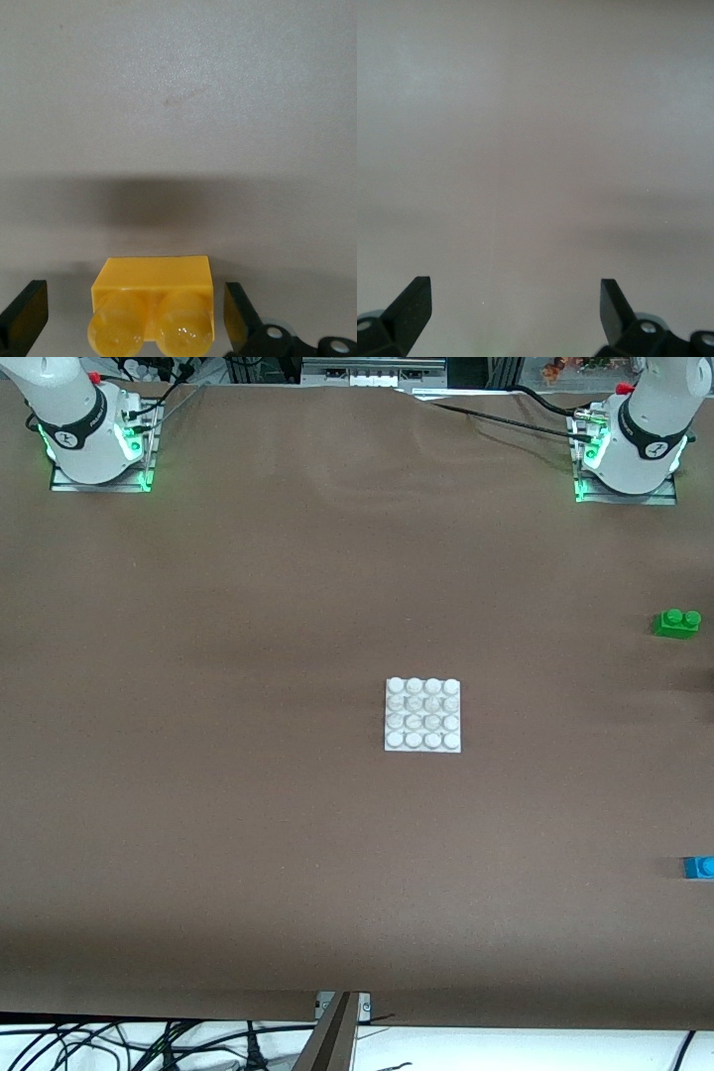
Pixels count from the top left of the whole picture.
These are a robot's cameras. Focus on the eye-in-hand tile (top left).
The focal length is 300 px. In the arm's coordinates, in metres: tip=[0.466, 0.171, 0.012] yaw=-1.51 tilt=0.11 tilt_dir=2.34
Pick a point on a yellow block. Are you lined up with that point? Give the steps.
Yellow block: at (154, 303)
Going straight down, the gripper lands at: (137, 288)
Gap right in the image ≈ 0.010 m
Gap up in the image ≈ 0.001 m
Image right, in the arm's axes = (cos(yaw), sin(yaw)) = (cos(-1.51), sin(-1.51)) = (0.061, -0.998)
Image up, in the arm's axes = (-sin(yaw), cos(yaw)) = (0.998, 0.061)
Move = gap right * image right + gap up * image up = 0.010 * (0.061, -0.998) + 0.001 * (0.998, 0.061) = (0.002, -0.010) m
Goal = tip + move = (0.466, 0.171) + (0.002, -0.010) = (0.468, 0.161) m
Distance to move = sqrt(0.002^2 + (-0.010)^2) = 0.010 m
Lined up (within 0.02 m)? 0.010 < 0.02, so yes
